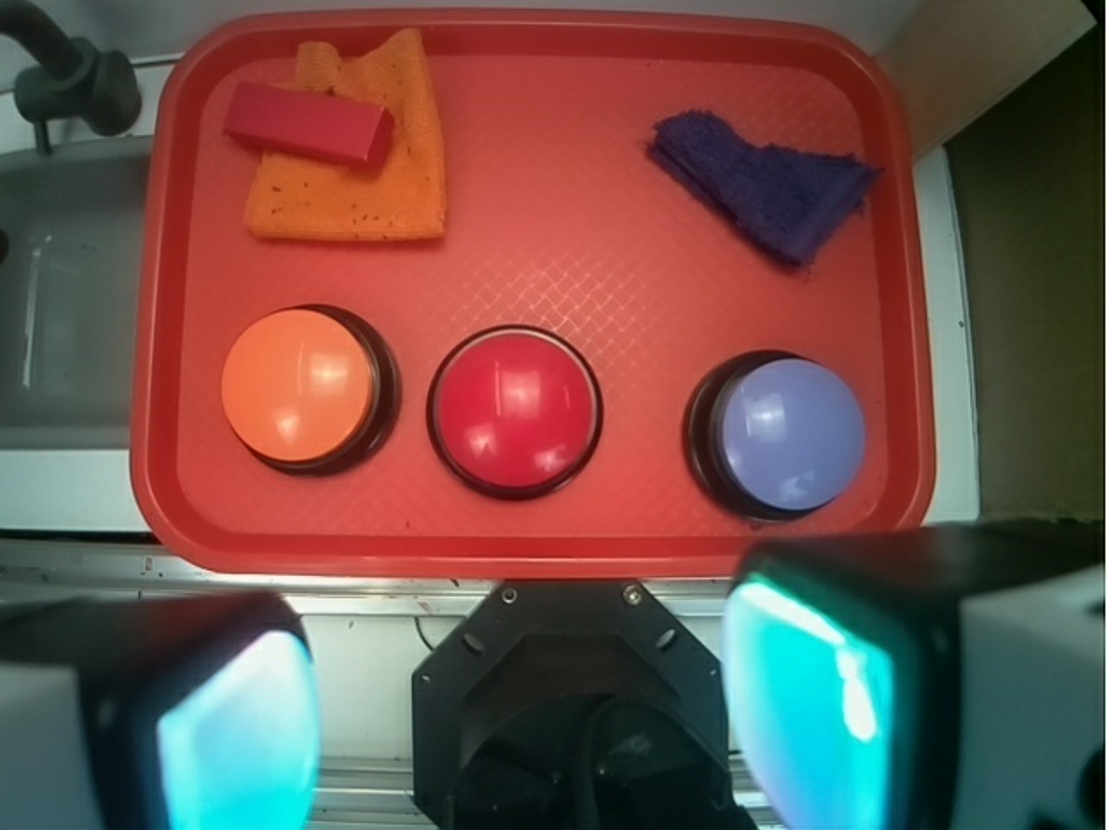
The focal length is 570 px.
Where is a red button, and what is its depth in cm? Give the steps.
Location: (512, 408)
Opposite edges: (454, 351), (576, 473)
Span in the image = √((576 - 454)² + (473 - 351)²) = 173 px
True span ≈ 8.0 cm
Distance from the camera = focal length · true span / span in the image = 570 · 8.0 / 173 = 26.4 cm
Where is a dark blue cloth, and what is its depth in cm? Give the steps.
Location: (770, 187)
Opposite edges: (660, 122), (841, 224)
Span in the image = √((841 - 660)² + (224 - 122)²) = 208 px
True span ≈ 10.4 cm
Distance from the camera = focal length · true span / span in the image = 570 · 10.4 / 208 = 28.5 cm
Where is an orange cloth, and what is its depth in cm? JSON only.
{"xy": [355, 173], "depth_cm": 28.5}
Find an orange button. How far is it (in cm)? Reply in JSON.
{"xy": [301, 388], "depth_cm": 25.4}
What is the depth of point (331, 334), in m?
0.258
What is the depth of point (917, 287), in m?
0.283
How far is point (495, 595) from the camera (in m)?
0.269
